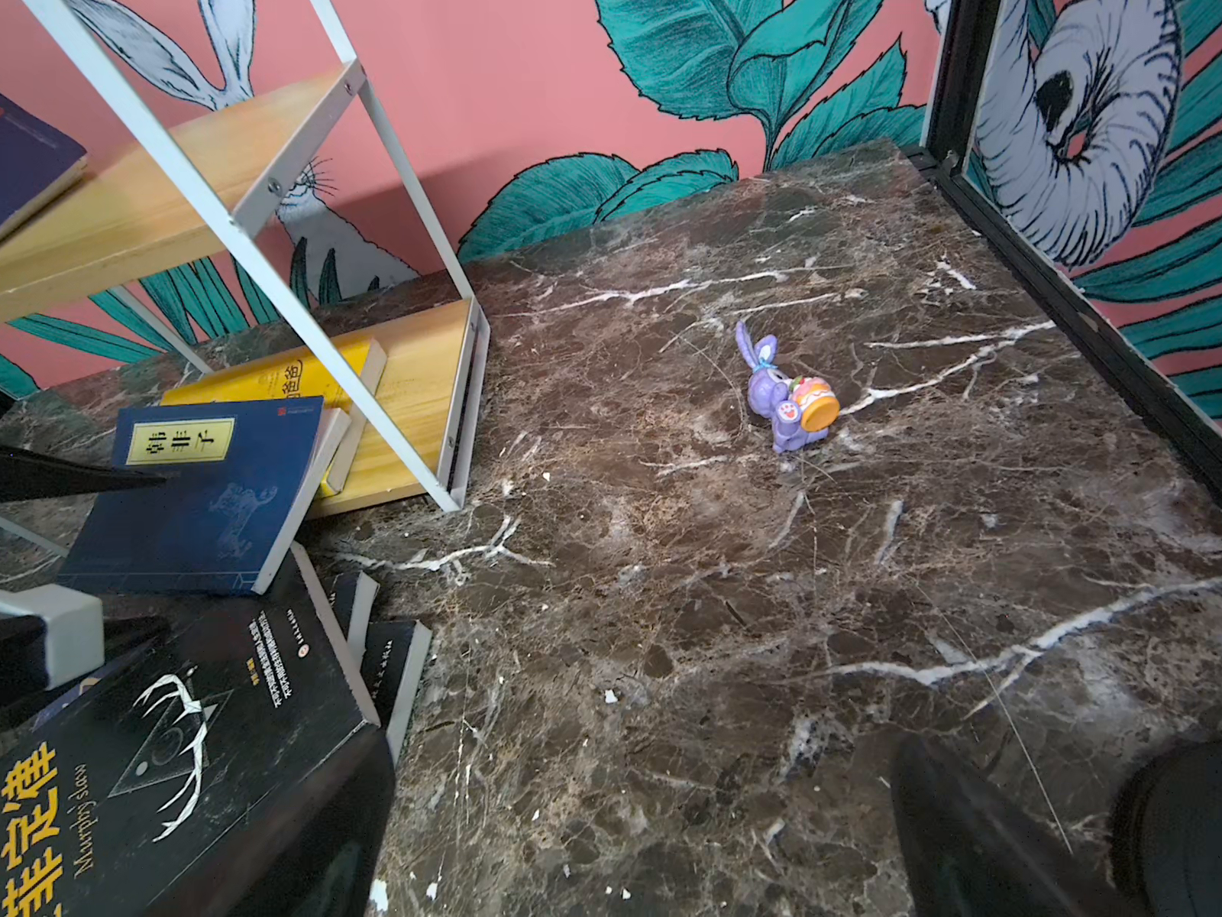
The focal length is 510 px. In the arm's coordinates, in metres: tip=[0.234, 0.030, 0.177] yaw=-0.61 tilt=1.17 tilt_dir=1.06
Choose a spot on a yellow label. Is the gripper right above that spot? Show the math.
Yellow label: at (182, 442)
Spot straight below the gripper: (731, 860)
Offset right in the picture: about -0.355 m
Offset up in the picture: about 0.223 m
Picture right, in the arm's axes = (cos(yaw), sin(yaw)) = (cos(-0.61), sin(-0.61)) = (0.820, -0.573)
Picture up, in the arm's axes = (-sin(yaw), cos(yaw)) = (0.573, 0.820)
Move = offset right * picture right + offset up * picture up = -0.355 * (0.820, -0.573) + 0.223 * (0.573, 0.820) = (-0.163, 0.386) m
Goal = tip + move = (0.234, 0.030) + (-0.163, 0.386) = (0.071, 0.416) m
Distance to move = sqrt((-0.163)^2 + 0.386^2) = 0.419 m
Lined up (within 0.02 m)? 0.419 >= 0.02, so no
